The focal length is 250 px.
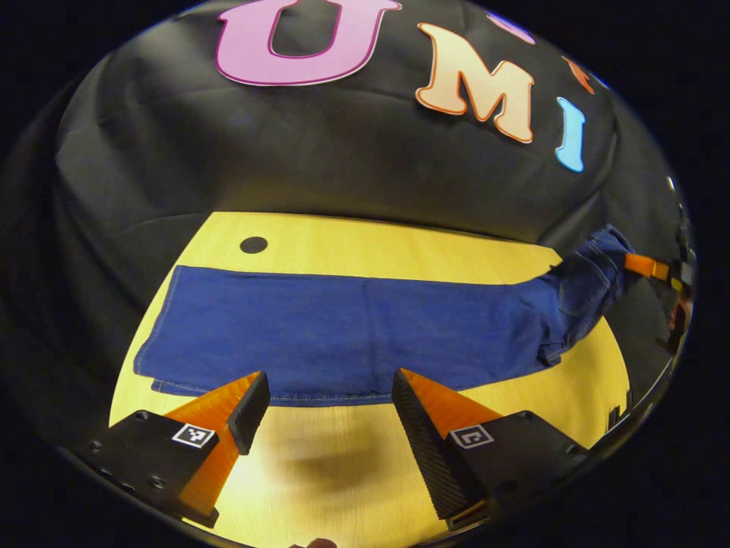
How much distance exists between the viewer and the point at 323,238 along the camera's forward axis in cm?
45.7

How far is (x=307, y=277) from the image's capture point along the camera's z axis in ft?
1.21

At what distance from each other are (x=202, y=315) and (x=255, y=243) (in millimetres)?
190

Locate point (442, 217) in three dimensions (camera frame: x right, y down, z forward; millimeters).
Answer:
(187, -152, 548)

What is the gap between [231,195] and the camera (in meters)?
0.43

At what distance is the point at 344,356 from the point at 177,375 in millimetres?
209

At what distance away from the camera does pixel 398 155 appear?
1.349ft

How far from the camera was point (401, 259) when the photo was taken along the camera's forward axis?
17.90 inches

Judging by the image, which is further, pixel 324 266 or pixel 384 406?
pixel 324 266

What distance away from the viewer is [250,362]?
0.24 metres

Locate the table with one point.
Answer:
[342,472]

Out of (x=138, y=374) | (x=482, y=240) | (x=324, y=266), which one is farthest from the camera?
(x=482, y=240)

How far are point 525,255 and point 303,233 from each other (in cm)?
59.1

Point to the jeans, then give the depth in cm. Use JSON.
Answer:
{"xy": [334, 330], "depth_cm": 30.7}

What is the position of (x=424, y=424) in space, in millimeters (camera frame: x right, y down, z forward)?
(28, 73, 84)

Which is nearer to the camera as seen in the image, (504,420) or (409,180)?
(504,420)

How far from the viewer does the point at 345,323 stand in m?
0.32

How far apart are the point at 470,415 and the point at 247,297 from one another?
31.5cm

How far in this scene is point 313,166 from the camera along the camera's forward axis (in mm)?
411
